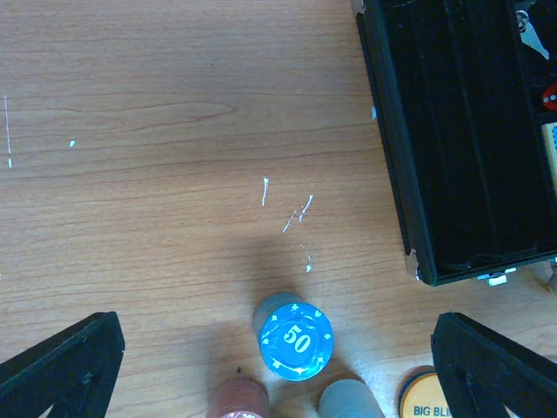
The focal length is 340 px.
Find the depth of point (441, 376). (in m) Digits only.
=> 0.091
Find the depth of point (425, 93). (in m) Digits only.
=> 0.235
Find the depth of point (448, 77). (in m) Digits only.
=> 0.236
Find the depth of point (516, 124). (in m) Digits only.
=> 0.231
